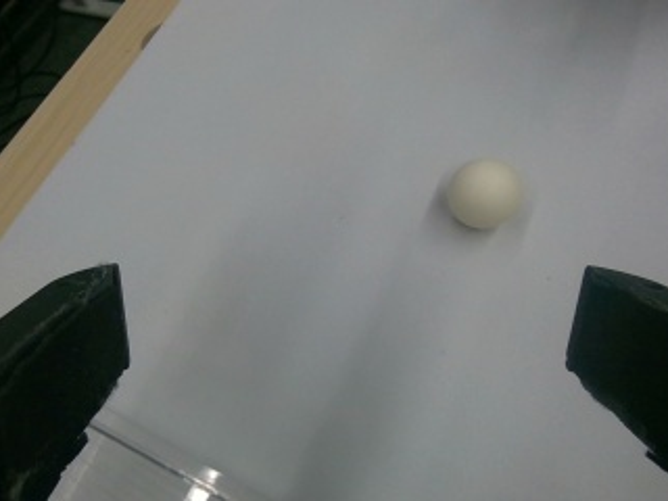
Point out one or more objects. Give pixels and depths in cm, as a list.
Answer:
- box (147, 470): 24.7 cm
- ball (485, 193): 25.2 cm

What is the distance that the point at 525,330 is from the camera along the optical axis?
252 mm

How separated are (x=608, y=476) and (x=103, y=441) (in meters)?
0.267

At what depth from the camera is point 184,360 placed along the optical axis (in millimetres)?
274

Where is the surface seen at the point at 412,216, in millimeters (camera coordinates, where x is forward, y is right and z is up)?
(293, 49, 22)

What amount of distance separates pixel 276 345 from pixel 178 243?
0.348 feet

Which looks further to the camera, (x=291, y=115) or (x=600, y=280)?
(x=291, y=115)

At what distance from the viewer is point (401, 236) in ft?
0.946

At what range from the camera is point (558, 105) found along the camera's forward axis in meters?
0.314

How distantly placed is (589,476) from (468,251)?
0.127 metres

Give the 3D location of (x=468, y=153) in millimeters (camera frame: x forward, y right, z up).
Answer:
(308, 89, 65)

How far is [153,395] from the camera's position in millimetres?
267

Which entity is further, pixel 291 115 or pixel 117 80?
pixel 117 80

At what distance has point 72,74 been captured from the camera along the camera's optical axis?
1.486 feet

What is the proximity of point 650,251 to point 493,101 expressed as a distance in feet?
0.453

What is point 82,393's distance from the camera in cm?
7.1

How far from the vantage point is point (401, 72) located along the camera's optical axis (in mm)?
350

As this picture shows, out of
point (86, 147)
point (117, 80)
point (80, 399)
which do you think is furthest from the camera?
point (117, 80)
